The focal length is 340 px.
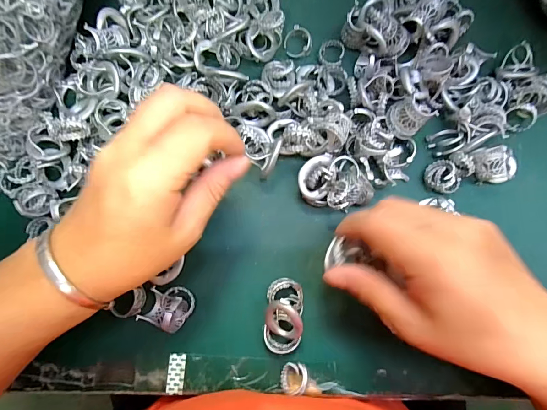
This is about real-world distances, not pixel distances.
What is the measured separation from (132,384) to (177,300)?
7.6 centimetres

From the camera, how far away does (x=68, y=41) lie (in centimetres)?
28.1

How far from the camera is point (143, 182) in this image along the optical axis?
158 millimetres

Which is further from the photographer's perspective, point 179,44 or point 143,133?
point 179,44

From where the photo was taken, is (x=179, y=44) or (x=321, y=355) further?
(x=179, y=44)

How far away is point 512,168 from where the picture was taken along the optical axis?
0.283 m

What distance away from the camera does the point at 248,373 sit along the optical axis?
0.261 meters

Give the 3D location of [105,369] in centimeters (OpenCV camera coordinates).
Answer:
(-12.7, 12.4, 26.0)

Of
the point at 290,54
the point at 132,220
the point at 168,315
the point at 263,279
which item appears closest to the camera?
the point at 132,220

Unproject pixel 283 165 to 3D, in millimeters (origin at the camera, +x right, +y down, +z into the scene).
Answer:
(9, -33, 289)

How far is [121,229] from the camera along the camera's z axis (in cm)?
16.3

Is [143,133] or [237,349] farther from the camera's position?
[237,349]

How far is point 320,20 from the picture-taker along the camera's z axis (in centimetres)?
31.3

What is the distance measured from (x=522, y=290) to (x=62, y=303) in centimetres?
23.3

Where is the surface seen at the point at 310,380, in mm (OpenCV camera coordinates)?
(28, 134, 263)

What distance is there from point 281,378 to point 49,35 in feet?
0.999

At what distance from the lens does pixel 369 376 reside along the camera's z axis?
0.261 meters

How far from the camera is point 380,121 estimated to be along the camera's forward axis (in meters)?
0.278

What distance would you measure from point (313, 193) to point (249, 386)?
6.06 inches

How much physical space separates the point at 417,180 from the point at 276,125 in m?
0.127

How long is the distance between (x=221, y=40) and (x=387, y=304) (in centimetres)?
23.5

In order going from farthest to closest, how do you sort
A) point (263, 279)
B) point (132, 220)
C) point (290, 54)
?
point (290, 54), point (263, 279), point (132, 220)

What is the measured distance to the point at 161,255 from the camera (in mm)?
183
